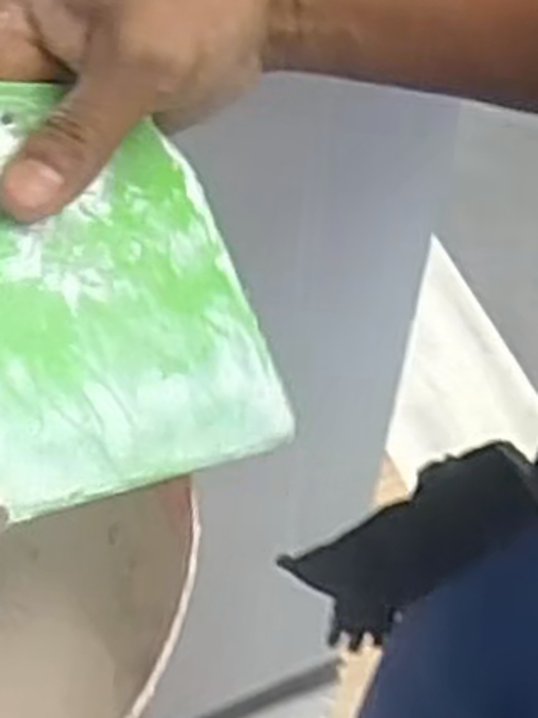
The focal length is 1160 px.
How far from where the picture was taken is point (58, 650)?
16.61 inches

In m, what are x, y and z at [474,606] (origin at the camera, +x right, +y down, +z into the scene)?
(0.067, 0.079, 0.392)

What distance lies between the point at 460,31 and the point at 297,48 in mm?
60

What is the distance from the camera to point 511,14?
15.89 inches

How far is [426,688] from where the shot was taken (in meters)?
0.399

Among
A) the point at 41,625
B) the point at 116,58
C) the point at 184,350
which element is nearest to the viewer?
the point at 116,58

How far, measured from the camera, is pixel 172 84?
0.353 meters

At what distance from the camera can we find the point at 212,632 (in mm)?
1447

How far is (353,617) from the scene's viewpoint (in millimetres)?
623

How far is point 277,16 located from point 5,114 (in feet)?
0.326

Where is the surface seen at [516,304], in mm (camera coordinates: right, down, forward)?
(484, -108, 2254)

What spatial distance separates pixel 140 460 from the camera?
1.198 ft

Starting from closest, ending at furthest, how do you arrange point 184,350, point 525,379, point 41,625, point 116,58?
point 116,58
point 184,350
point 41,625
point 525,379

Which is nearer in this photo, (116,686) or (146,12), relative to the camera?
(146,12)

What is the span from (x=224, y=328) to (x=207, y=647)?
3.622ft

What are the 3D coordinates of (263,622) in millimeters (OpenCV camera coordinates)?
(-5, 317, 1489)

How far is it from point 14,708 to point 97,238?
16.0 centimetres

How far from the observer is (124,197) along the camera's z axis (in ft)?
1.262

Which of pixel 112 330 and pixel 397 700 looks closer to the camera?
pixel 112 330

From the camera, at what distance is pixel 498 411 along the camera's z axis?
85.74 inches

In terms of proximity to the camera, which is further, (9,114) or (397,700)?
(397,700)

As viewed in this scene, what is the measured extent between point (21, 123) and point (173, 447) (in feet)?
0.372
